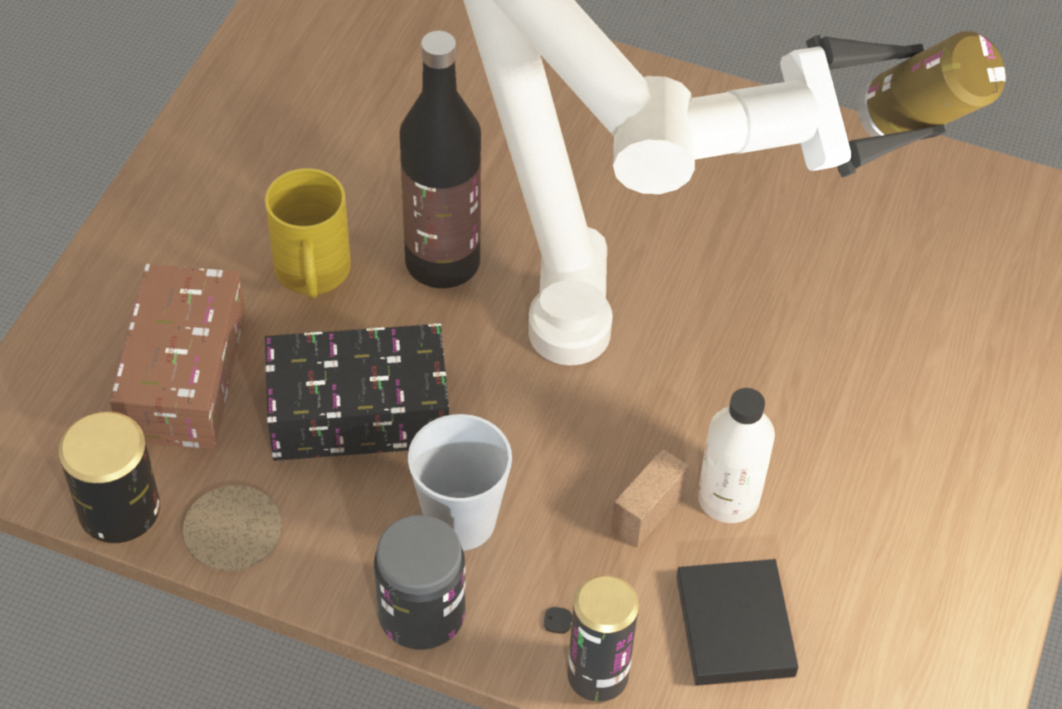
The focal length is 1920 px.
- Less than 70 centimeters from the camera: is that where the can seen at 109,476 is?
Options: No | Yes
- No
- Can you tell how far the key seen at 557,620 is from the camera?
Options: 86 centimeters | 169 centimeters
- 169 centimeters
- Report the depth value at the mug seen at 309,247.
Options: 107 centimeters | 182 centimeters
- 182 centimeters
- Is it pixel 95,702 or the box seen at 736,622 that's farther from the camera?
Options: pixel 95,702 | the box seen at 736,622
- pixel 95,702
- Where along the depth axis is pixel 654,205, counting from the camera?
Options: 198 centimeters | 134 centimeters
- 198 centimeters
